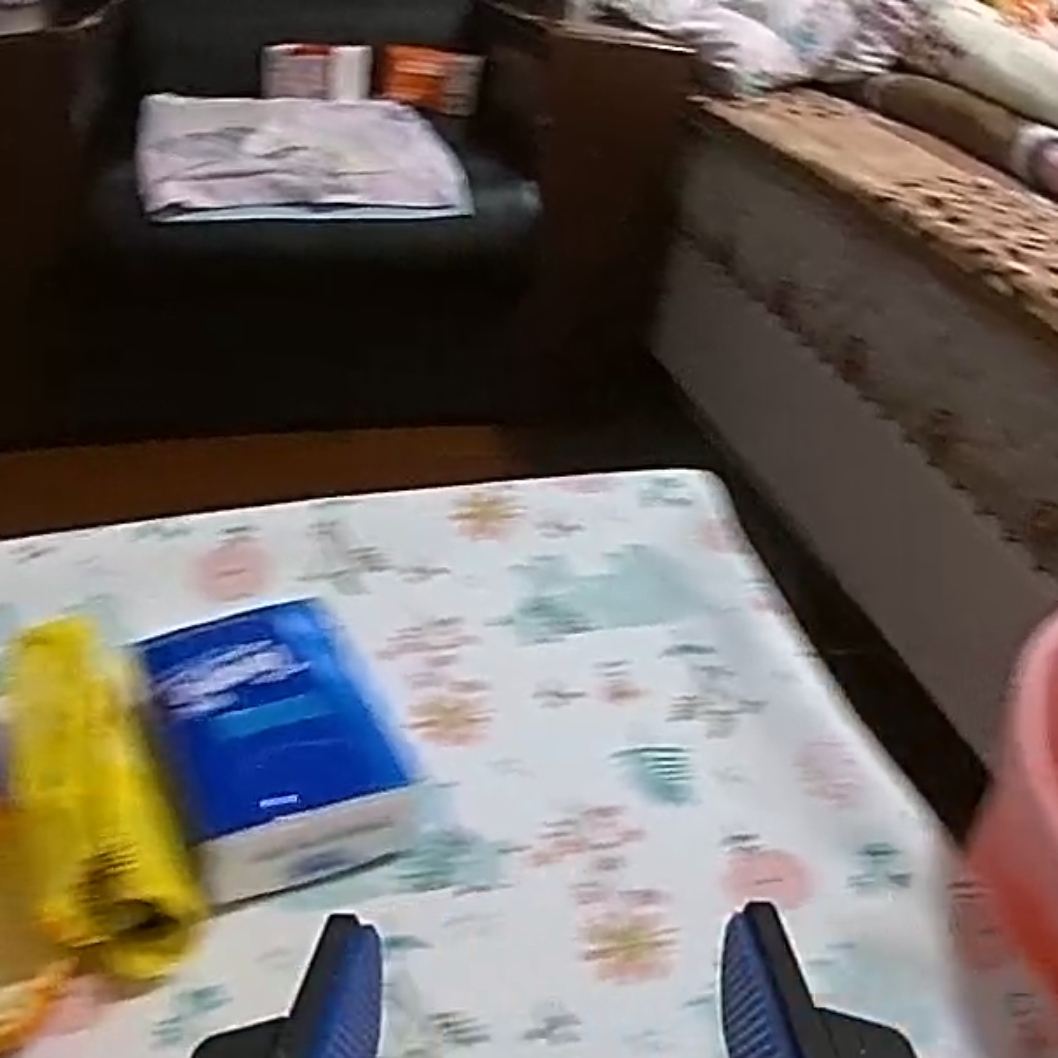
Question: Tap the blue tissue pack on its right side, camera view. Does the blue tissue pack end up closer or farther, relative to the yellow wrapper?
Answer: Closer

Question: If the robot grabbed at the view's centre and missed the yellow wrapper, which way should the next attempt move, right or left?
Answer: Left

Question: In a top-bottom mirrored copy of this photo, which side shows the blue tissue pack, right or left?
Answer: Left

